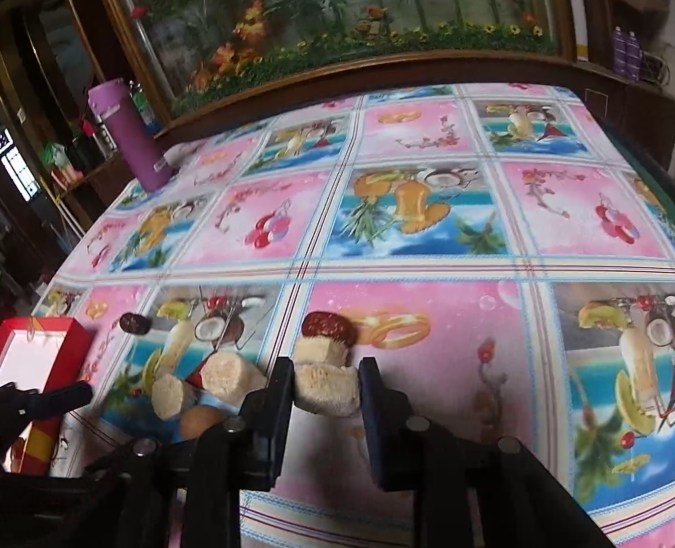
> Measure pixel (390, 500) to pixel (330, 380), straight line.
Options: 4.4 inches | 2.3 inches
2.3 inches
> Measure pixel (335, 517) to the pale chunk at (327, 388), straight line.
Options: 2.4 inches | 1.4 inches | 3.9 inches
2.4 inches
> Measure pixel (493, 55) to pixel (546, 79), straight line.
Options: 4.3 inches | 3.0 inches | 8.9 inches | 6.2 inches
8.9 inches
> Measure pixel (192, 75) to pixel (532, 339), straight line.
Options: 39.7 inches | 26.3 inches | 59.7 inches | 17.5 inches
59.7 inches
> Is it more than 7 inches from the camera to the pale chunk at (327, 388)?
Options: Yes | No
No
